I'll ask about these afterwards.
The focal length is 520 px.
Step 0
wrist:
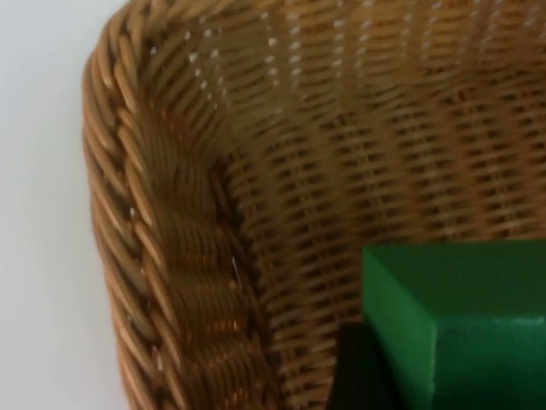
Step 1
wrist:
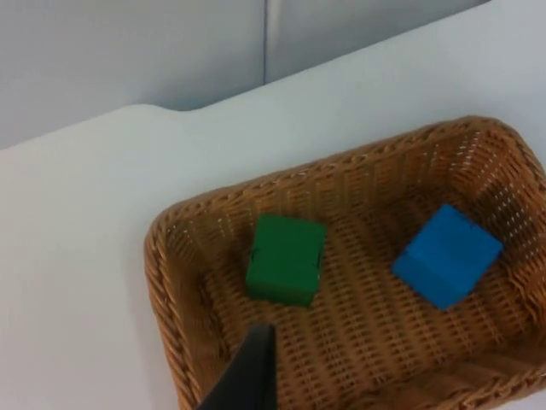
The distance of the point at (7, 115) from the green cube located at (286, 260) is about 257 millimeters.
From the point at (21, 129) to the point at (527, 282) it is 427 millimeters.
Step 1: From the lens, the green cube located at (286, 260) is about 355 millimeters away.
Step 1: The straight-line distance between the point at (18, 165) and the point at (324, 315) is 287 millimeters.
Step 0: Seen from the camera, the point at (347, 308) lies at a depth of 183 millimeters.
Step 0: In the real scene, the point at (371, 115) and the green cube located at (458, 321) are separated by 131 millimeters, point to point.
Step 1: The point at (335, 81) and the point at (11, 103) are 277 millimeters apart.
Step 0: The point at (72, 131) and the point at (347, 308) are 126 millimeters apart.
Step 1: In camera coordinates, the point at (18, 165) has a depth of 449 millimeters.
